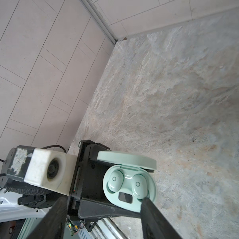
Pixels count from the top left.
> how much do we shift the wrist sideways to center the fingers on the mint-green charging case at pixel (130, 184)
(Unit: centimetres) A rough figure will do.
3 cm to the right
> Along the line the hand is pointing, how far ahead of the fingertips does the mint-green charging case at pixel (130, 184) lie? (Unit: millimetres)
approx. 38 mm
